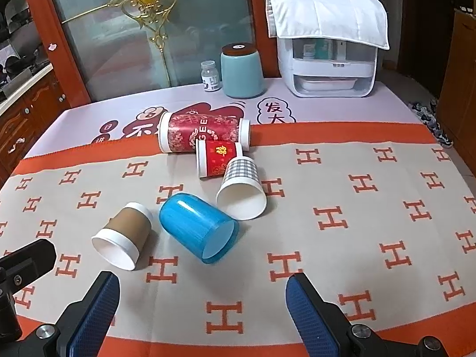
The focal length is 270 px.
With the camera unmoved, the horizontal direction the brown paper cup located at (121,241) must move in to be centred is right.
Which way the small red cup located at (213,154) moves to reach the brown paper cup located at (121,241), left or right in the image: left.
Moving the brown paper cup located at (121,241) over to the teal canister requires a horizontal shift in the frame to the right.
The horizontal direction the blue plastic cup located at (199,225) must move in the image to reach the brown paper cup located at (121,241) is left.
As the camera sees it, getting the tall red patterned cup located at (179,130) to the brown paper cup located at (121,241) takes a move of 0.069 meters left, 0.197 meters down and 0.143 meters back.
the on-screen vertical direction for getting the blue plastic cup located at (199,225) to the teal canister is up
